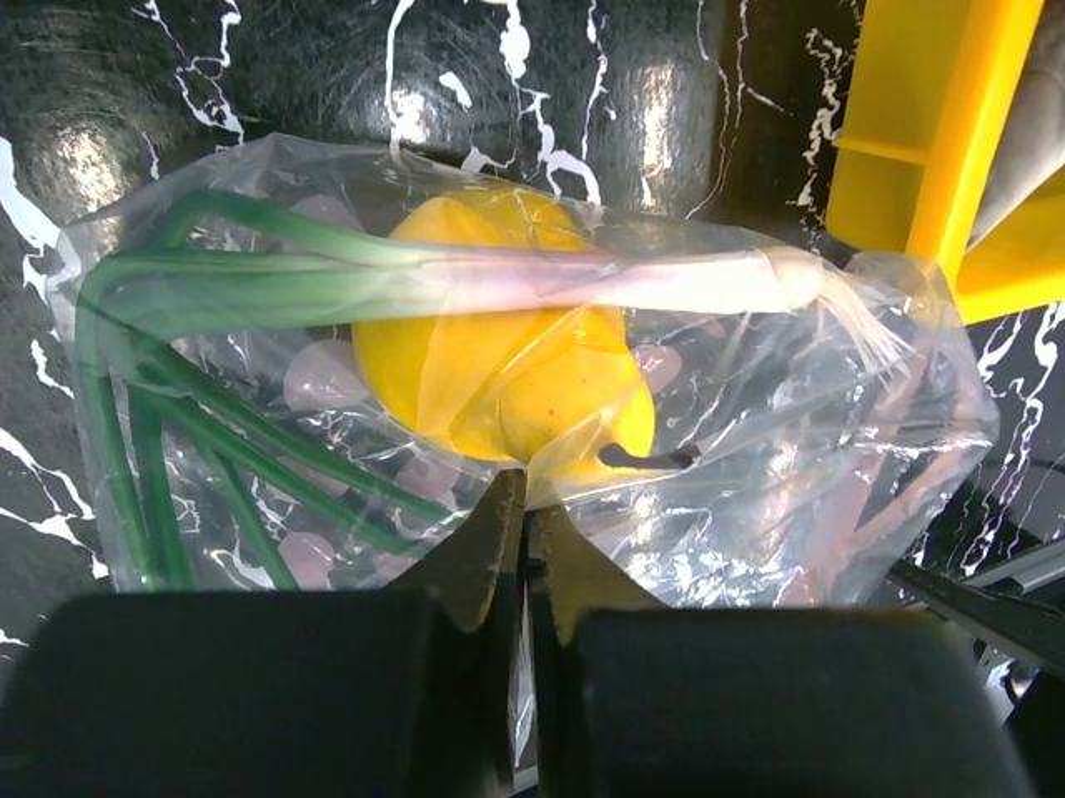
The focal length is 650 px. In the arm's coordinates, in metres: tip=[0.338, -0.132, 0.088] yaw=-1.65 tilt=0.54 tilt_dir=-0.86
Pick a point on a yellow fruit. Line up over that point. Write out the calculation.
Yellow fruit: at (520, 386)
Spot straight below the gripper: (437, 360)
Offset right in the picture: about -0.004 m
Offset up in the picture: about 0.031 m (measured in the arm's xy plane; from this camera angle, the point appears below the landing spot)
Picture right, in the arm's axes = (cos(yaw), sin(yaw)) = (cos(-1.65), sin(-1.65)) = (-0.079, -0.997)
Picture up, in the arm's axes = (-sin(yaw), cos(yaw)) = (0.997, -0.079)
Move = offset right * picture right + offset up * picture up = -0.004 * (-0.079, -0.997) + 0.031 * (0.997, -0.079) = (0.031, 0.002) m
New position = tip + move = (0.338, -0.132) + (0.031, 0.002) = (0.369, -0.130) m
Length of the move = sqrt(0.031^2 + 0.002^2) = 0.031 m
Lined up before the move (within 0.02 m)? 0.031 >= 0.02, so no
